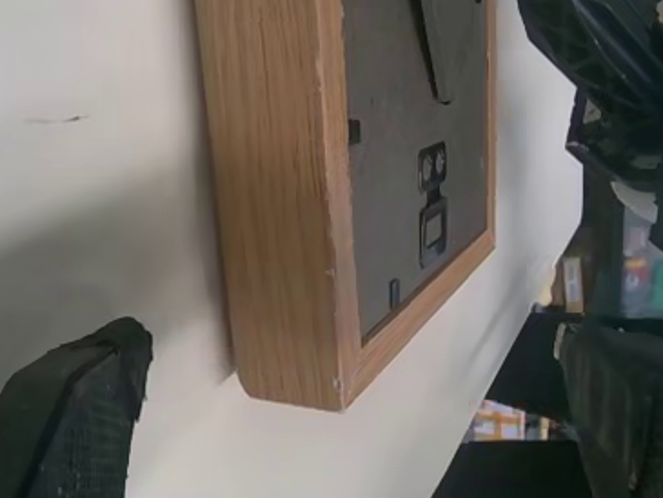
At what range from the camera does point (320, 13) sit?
11.1cm

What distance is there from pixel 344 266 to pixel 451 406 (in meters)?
0.174

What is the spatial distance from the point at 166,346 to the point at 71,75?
48 mm

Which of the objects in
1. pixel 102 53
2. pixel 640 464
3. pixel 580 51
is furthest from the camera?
pixel 580 51

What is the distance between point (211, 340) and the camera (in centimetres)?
13.6

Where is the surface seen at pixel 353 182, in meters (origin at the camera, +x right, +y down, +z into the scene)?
(0.004, -0.011, 0.127)

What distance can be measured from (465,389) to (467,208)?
0.418 ft

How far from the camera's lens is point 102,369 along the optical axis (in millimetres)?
84

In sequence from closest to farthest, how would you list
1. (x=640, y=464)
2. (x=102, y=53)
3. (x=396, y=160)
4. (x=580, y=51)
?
(x=640, y=464) → (x=102, y=53) → (x=396, y=160) → (x=580, y=51)

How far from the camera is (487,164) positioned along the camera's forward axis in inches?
8.14

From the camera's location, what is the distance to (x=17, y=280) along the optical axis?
0.093m

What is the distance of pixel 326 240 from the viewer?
0.391ft

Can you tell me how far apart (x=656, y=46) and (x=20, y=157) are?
0.202 m

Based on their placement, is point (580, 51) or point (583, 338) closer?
point (583, 338)

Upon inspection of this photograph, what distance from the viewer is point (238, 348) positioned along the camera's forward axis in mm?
133

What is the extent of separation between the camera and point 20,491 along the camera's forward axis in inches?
2.39

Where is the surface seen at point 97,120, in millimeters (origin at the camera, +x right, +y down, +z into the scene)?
(-35, -19, 105)

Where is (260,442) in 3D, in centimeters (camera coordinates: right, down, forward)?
(-1.5, 4.2, 15.4)

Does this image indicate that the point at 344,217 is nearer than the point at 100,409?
No

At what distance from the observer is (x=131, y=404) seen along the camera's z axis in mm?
95

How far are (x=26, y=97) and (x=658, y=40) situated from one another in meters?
0.202

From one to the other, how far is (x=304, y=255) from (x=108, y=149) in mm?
36
